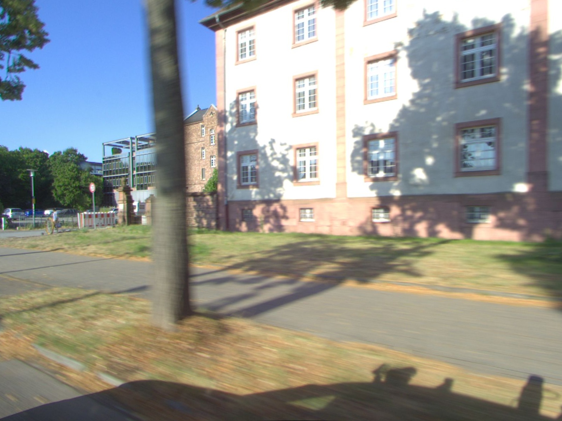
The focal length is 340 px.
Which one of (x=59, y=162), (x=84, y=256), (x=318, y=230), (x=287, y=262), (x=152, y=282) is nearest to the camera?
(x=152, y=282)

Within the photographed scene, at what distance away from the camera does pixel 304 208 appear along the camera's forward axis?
1711 centimetres

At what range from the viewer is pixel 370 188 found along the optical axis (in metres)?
15.1

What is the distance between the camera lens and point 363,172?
15291 mm

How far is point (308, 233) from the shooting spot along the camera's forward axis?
582 inches

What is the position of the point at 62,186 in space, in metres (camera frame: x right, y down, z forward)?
(-46.54, -4.93, 76.22)

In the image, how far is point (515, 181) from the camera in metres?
12.0

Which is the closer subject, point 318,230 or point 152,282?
point 152,282

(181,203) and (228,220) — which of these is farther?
(228,220)

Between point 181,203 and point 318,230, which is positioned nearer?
point 181,203

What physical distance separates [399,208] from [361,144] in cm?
323

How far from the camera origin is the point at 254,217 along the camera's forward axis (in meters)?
18.8

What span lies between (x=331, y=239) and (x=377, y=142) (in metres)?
7.77

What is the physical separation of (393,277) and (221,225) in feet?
49.7

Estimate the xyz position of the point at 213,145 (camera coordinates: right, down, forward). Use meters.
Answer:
(-12.29, -11.28, 63.45)

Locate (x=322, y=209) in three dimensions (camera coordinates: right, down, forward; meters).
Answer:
(2.01, -0.06, 16.43)

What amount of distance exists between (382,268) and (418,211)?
26.1 ft

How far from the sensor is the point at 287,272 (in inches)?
277

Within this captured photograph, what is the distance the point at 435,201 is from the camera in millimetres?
13531

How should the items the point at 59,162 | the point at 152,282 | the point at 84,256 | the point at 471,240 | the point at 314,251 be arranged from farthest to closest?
the point at 59,162 > the point at 471,240 > the point at 84,256 > the point at 314,251 > the point at 152,282

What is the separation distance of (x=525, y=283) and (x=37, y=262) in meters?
11.4

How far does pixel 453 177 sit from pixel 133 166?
7846 centimetres

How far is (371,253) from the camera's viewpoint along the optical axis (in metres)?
8.71
